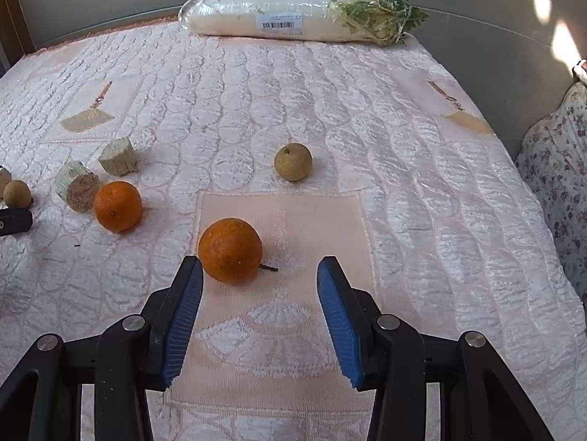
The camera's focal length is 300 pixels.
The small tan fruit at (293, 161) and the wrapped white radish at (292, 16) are 24.2 centimeters apart.
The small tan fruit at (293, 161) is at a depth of 18.7 centimeters.
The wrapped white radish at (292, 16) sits 32.8 centimeters from the camera.
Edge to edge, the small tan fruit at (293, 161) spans 2.5 centimeters.
